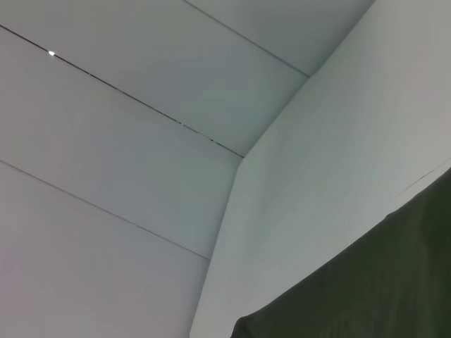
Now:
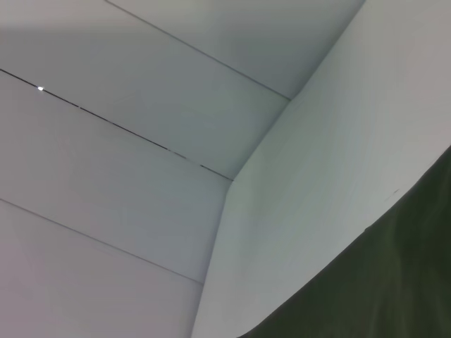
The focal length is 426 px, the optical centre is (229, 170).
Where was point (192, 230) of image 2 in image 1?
[200, 206]
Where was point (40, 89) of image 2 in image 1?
[51, 53]
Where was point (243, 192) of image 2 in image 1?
[254, 170]
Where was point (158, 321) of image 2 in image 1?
[163, 294]
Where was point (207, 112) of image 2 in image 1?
[221, 85]
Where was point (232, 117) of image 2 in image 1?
[247, 92]
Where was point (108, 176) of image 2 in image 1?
[118, 146]
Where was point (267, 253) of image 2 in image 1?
[278, 233]
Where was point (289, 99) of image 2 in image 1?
[307, 76]
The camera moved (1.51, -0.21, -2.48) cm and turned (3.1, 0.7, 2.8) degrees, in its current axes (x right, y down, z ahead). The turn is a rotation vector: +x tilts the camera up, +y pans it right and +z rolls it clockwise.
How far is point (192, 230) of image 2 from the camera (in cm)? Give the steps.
In image 1: (200, 206)
Lens distortion: small
With the camera's turn undone = (200, 206) rotated by (-3.1, -0.7, -2.8) degrees = (197, 231)
Shift in x = 197 - 192 = 5 px, too small to triangulate
Depth ≈ 121.9 cm
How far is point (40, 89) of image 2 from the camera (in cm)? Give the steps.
In image 1: (51, 53)
Lens distortion: small
With the camera's turn undone = (51, 53) rotated by (-3.1, -0.7, -2.8) degrees = (42, 86)
Shift in y = 86 - 89 = -3 px, too small to triangulate
Depth ≈ 126.0 cm
